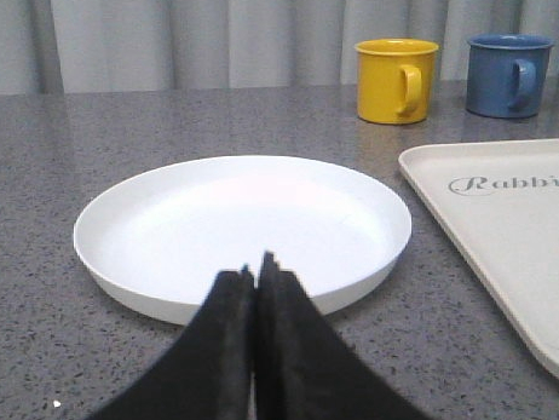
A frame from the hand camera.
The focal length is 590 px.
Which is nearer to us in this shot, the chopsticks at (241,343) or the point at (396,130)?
I'd need a view that shows the chopsticks, and this one doesn't.

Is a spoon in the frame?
No.

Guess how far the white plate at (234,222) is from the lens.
It's about 36.7 cm away.

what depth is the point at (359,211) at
I'd say 37.0 cm.

